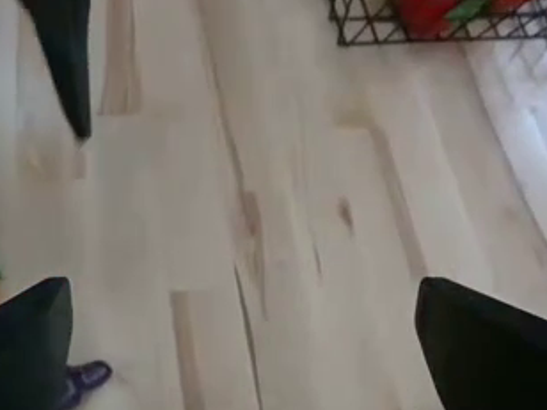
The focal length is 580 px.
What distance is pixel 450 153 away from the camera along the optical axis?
1.479 ft

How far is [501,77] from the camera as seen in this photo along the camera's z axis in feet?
1.634

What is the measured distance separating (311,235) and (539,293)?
16.4 centimetres

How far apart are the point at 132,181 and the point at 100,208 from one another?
0.028 m

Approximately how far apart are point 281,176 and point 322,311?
0.097 metres

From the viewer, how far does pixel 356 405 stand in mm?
352

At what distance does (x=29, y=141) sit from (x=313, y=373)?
23.4cm

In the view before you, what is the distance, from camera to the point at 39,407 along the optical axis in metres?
0.086

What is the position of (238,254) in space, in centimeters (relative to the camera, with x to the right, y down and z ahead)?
(-2.3, 3.2, 37.2)

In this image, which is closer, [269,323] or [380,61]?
[269,323]

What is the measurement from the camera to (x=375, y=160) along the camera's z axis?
1.415 feet

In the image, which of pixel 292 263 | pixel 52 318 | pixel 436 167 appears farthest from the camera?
pixel 436 167

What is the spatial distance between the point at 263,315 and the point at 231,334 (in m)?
0.024

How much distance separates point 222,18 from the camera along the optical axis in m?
0.451

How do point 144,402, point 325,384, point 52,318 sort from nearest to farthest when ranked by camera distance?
1. point 52,318
2. point 144,402
3. point 325,384

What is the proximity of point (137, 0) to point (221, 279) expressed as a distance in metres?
0.229

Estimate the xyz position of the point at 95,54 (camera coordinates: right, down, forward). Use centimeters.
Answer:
(-12.9, -10.9, 40.8)

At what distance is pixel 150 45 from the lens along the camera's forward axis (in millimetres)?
424

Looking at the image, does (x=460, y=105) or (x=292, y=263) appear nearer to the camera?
(x=292, y=263)

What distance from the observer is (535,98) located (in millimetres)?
497

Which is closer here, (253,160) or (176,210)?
(176,210)

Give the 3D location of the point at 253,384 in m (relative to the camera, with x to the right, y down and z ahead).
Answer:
(-0.013, 0.105, 0.340)

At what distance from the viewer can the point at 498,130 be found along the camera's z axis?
472 millimetres
